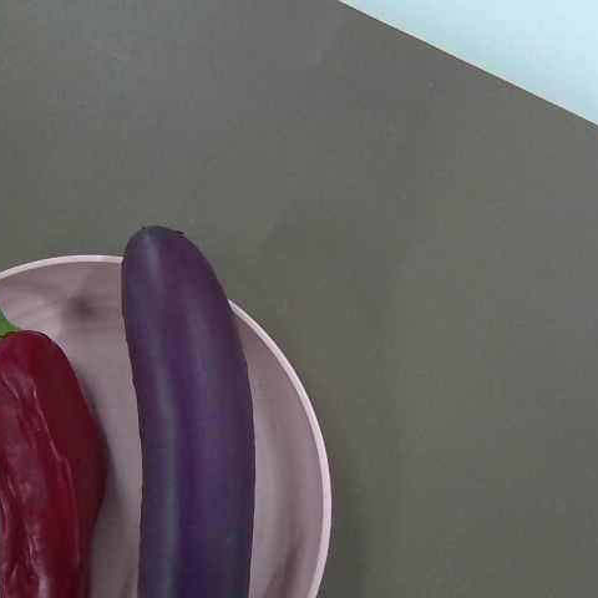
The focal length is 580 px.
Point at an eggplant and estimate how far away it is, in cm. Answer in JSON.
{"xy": [183, 341], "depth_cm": 19.7}
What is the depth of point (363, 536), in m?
0.249
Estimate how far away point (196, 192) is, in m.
0.271
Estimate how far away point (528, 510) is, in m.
0.247
